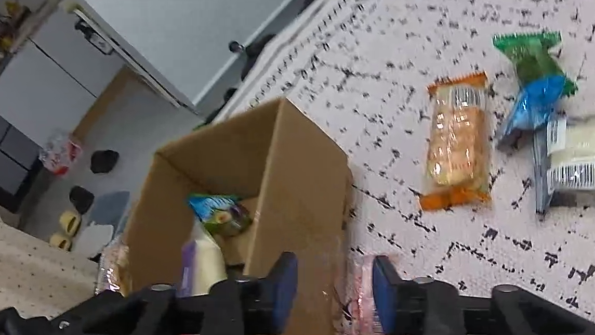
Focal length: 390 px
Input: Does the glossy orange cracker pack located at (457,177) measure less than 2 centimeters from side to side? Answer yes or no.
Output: no
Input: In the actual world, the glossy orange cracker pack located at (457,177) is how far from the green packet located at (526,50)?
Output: roughly 11 centimeters
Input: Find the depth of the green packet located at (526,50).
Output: roughly 24 centimeters
